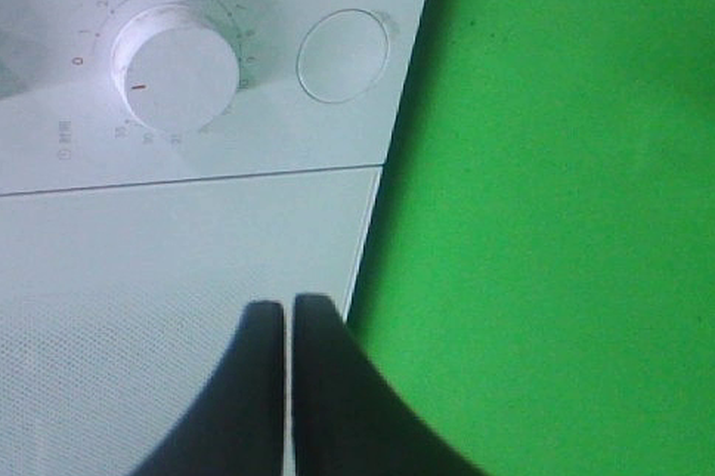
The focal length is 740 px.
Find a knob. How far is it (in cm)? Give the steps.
Position in the image: (175, 68)
Edges: (134, 18), (210, 119)
Apparent size = √((210 − 134)² + (119 − 18)²) = 126 px
Physical size ≈ 3.7 cm
Distance from the camera = focal length × physical size / apparent size = 740 × 3.7 / 126 = 21.7 cm
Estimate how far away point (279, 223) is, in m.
0.280
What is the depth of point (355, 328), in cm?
32.9
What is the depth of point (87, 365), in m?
0.289
